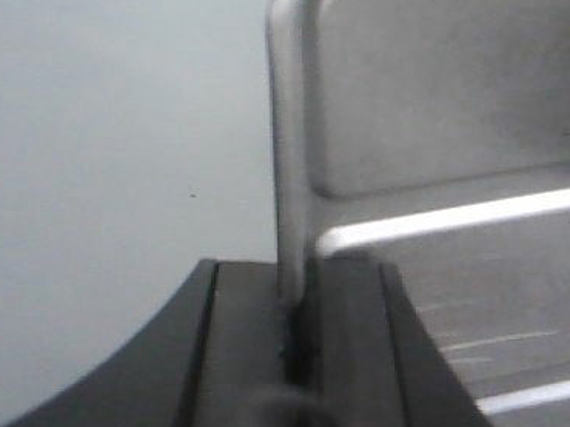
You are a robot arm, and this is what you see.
[request] Estimate the true distance between point (475, 379) and point (247, 322). Answer in centimeters. Reply in plain English.
[reply] Estimated: 7.9 cm.
[request] Depth estimate for point (333, 355), please. Answer in centimeters. Reply in plain English.
[reply] Roughly 9.3 cm.
[request] Point (475, 379) is how far from the camera? Answer in centimeters. Reply in plain English.
[reply] 16.7 cm.
[request] How far off is point (247, 322) from whoever took this picture? Answer in centimeters. Reply in plain English.
[reply] 10.5 cm from the camera.
[request] Give me the direct distance from point (367, 244) to point (302, 339). Answer in centimeters. Reply in plain English.
[reply] It comes to 2.8 cm.
[request] How distant is point (352, 406) from point (333, 355)? Answer in centimeters. Reply in plain English.
[reply] I get 1.1 cm.
[request] What's the camera depth reading for point (352, 406)? Answer in centimeters. Reply in plain English.
[reply] That's 8.3 cm.
